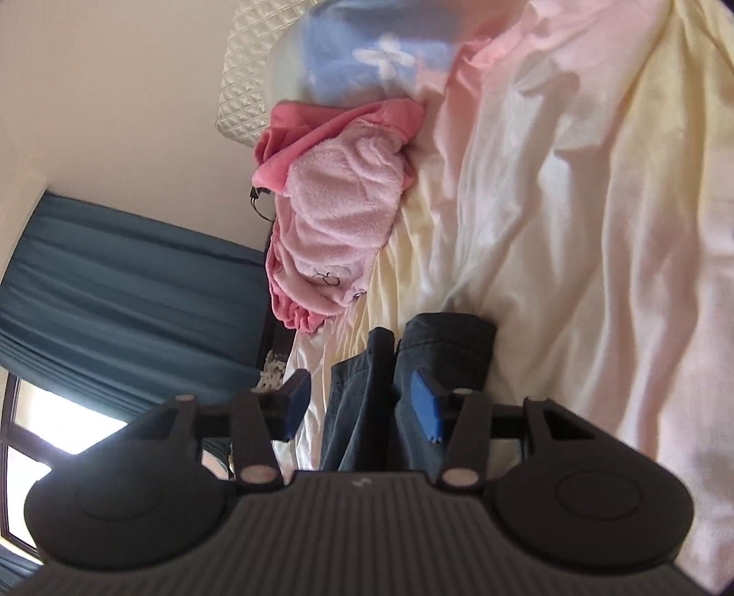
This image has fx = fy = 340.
**Question:** In the actual world, pixel x=82, y=376 is how far from the pink fleece garment located at x=339, y=206 in cm? Digits only.
**Answer:** 179.9

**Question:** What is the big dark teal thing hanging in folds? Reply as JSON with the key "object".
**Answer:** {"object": "curtain"}

**Question:** Is the pink fleece garment located at x=339, y=206 nearer the camera than pixel x=242, y=157, or is it the reverse?
**Answer:** pink fleece garment located at x=339, y=206

**Question:** Compute the depth of pixel x=82, y=376 in camera coordinates. (in cm) Digits only.
**Answer:** 134.4

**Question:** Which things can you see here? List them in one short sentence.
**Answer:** I can see a bed with pastel bedding, a blue pillow, a fluffy pink garment, a dark folded garment, a teal curtain, a window and a black gripper.

**Question:** Distance from camera: which is greater, pixel x=351, y=254 or pixel x=493, y=76?
**Answer:** pixel x=351, y=254

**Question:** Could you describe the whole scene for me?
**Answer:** This is a tilted view of a bedroom, with a black gripper along the bottom of the picture. A bed with rumpled pink, white and yellow bedding holds a blue pillow, a fluffy pink garment and a dark piece of clothing. Beyond it are a plain pale wall and a bright window with teal curtains.

